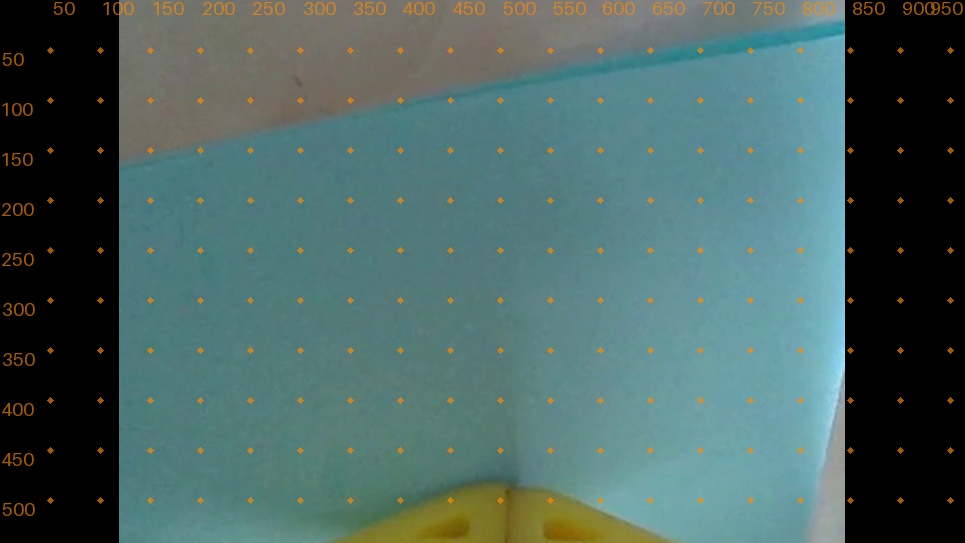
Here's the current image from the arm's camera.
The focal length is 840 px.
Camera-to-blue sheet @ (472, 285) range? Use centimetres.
7.8
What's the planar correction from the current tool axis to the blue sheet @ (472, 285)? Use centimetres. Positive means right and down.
[-0.3, -3.3]
